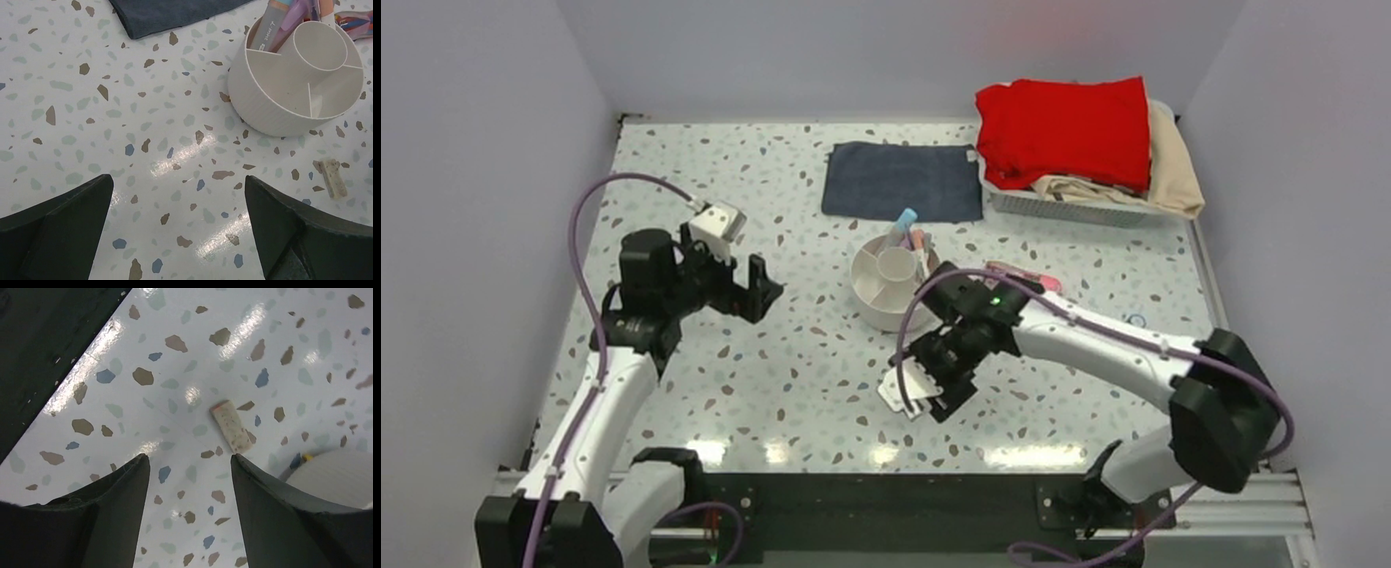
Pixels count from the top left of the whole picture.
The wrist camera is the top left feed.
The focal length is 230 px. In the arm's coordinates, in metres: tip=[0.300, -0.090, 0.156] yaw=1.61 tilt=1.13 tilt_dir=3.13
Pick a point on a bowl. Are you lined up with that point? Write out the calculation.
Bowl: at (262, 99)
Where the gripper would land if lowered straight down: (170, 193)
Gap right in the image ≈ 0.095 m
Gap up in the image ≈ 0.095 m
Image right, in the arm's axes = (cos(yaw), sin(yaw)) = (cos(1.61), sin(1.61)) = (-0.039, 0.999)
Image up, in the arm's axes = (-sin(yaw), cos(yaw)) = (-0.999, -0.039)
Move = gap right × image right + gap up × image up = 0.095 × (-0.039, 0.999) + 0.095 × (-0.999, -0.039) = (-0.099, 0.091) m
Target = tip + move = (0.300, -0.090) + (-0.099, 0.091) = (0.201, 0.001) m
Distance to move = √((-0.099)² + 0.091²) = 0.134 m
Lined up (within 0.02 m)? 0.134 ≥ 0.02, so no
